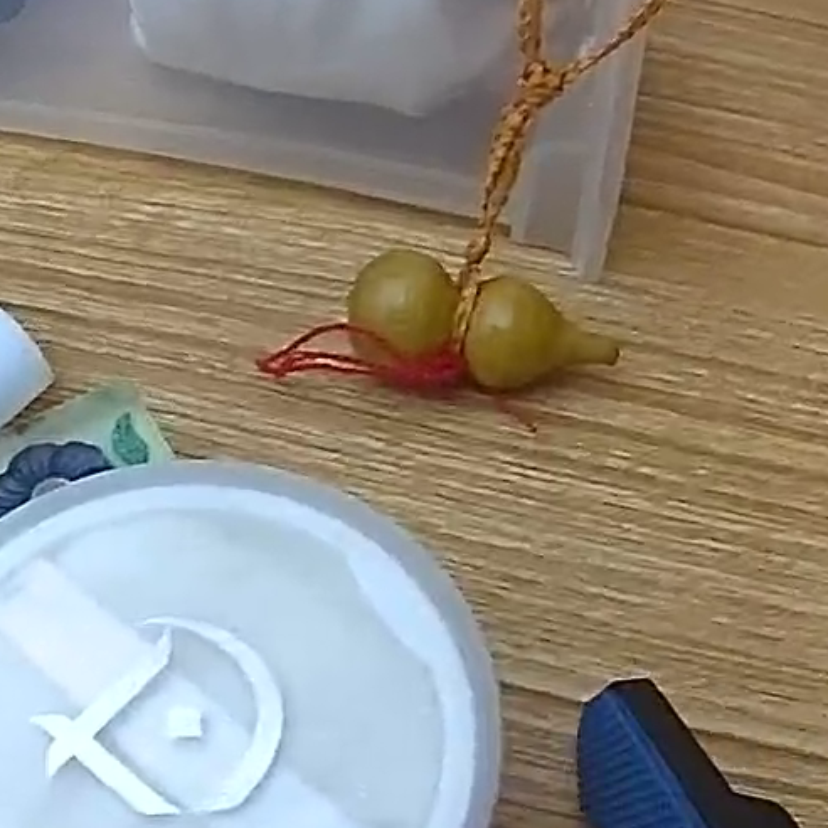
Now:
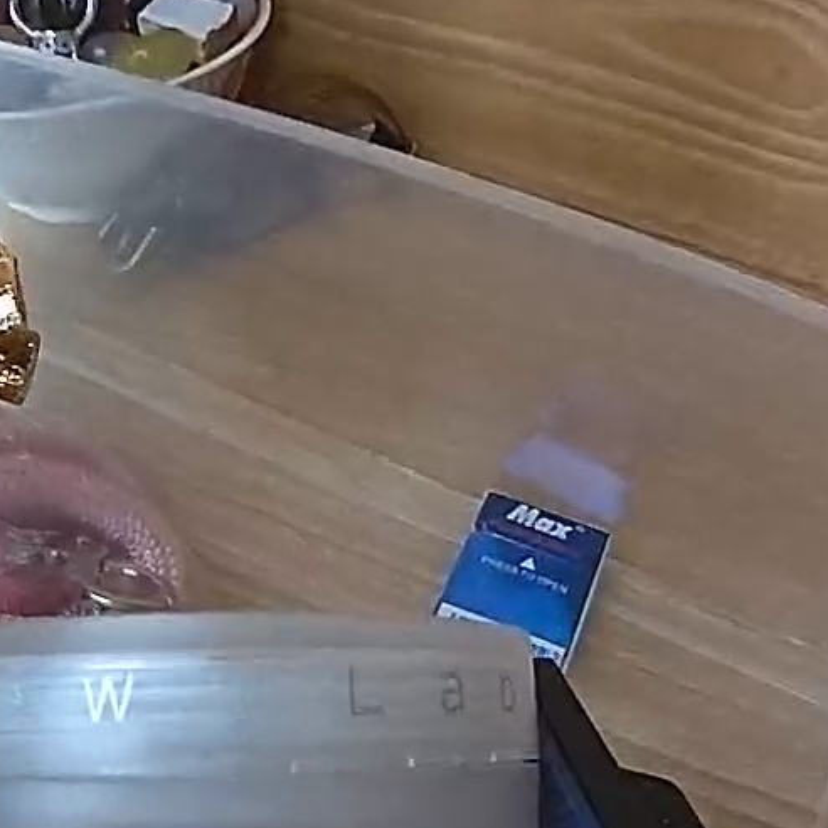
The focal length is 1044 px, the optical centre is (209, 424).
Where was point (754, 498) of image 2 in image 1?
out of view
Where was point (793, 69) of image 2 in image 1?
out of view
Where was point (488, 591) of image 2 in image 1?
out of view
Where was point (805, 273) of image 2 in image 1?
out of view
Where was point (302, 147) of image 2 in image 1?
out of view
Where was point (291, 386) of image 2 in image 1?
out of view
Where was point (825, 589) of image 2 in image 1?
out of view
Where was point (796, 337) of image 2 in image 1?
out of view
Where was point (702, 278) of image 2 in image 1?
out of view
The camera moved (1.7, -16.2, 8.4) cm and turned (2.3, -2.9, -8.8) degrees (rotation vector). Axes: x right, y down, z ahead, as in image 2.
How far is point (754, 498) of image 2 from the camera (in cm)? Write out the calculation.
Match in image 1: out of view, so can't triangulate
Depth ≈ 17.0 cm
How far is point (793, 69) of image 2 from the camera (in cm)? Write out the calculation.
Match in image 1: out of view, so can't triangulate
Depth ≈ 22.3 cm
